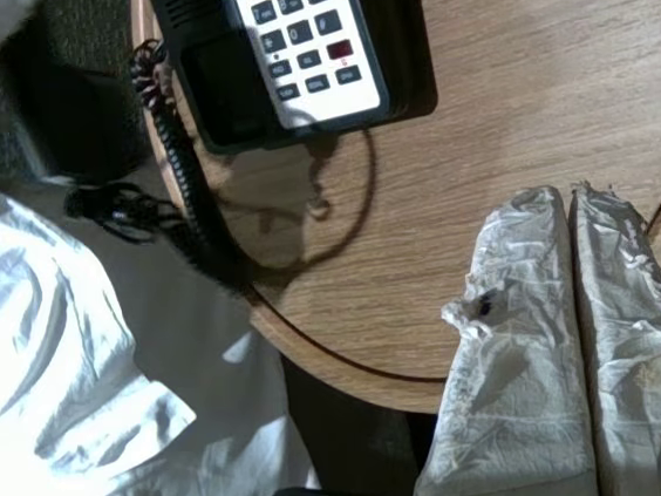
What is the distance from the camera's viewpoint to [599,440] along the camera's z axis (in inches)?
3.09

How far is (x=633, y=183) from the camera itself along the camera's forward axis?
0.312 m

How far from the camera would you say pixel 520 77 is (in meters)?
0.345

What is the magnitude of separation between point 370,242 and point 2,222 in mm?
452

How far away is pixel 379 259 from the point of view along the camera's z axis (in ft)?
1.455

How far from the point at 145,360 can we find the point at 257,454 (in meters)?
0.188

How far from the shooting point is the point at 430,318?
42.1 cm

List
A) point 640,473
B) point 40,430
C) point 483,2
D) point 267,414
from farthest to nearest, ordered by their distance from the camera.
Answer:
point 267,414, point 40,430, point 483,2, point 640,473

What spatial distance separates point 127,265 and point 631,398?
2.657 ft

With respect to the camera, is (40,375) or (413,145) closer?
(413,145)

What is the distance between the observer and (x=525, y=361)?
0.288ft

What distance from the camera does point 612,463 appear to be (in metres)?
0.075

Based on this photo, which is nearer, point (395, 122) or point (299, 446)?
point (395, 122)

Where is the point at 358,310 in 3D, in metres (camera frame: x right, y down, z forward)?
(0.018, 0.038, 0.467)

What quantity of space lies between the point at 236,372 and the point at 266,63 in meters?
0.557

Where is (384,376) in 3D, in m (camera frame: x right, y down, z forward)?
(0.034, 0.078, 0.463)

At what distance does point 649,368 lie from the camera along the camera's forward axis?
83 millimetres

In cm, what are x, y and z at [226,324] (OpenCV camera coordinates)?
(-11.5, 9.0, 93.1)

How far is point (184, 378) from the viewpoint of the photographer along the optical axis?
88.2 centimetres

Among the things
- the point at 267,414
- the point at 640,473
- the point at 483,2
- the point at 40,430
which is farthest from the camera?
the point at 267,414

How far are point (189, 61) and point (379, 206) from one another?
14.1cm

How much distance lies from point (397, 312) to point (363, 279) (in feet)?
0.100

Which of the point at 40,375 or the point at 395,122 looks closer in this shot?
the point at 395,122
